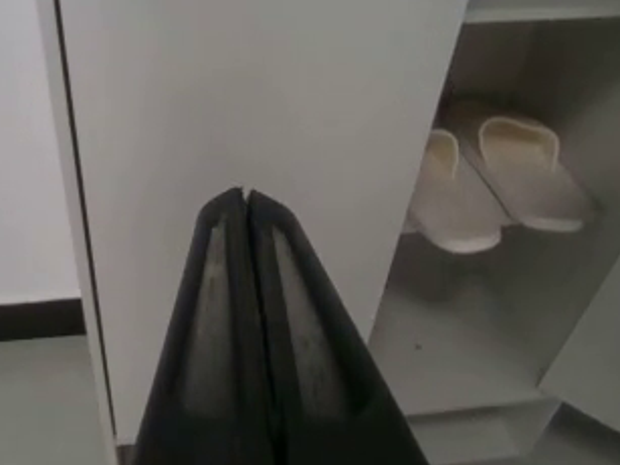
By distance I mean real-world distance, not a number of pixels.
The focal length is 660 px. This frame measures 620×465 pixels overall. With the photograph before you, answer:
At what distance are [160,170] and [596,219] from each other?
17.27 inches

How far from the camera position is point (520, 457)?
81.4cm

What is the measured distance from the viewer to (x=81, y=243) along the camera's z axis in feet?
1.338

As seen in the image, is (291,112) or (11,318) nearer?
(291,112)

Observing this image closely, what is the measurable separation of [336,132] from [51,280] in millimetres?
503

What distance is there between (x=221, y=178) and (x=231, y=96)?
0.058 meters

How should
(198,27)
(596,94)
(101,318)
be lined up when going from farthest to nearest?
(596,94), (101,318), (198,27)

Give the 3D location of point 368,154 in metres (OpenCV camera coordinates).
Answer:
(0.035, -0.050, 0.439)

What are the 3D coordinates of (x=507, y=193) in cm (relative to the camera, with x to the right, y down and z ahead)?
(17.4, -3.5, 64.3)

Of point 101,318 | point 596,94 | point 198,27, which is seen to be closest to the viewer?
point 198,27

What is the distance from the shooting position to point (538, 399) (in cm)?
75.3

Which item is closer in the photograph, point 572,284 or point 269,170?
point 269,170

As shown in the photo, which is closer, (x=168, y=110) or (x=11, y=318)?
(x=168, y=110)

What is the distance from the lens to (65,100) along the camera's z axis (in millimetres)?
339

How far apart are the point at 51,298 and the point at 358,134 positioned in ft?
1.739

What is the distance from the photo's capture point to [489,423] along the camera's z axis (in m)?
0.818

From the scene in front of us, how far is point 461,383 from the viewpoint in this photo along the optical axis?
74.6cm

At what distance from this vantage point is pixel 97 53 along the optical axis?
1.092 feet

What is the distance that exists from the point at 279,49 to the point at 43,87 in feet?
1.125

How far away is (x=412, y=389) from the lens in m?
0.727

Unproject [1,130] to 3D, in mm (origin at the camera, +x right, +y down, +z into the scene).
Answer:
(-312, -104, 628)

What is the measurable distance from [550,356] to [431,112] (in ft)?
1.353

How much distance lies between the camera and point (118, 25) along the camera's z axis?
32.7 centimetres
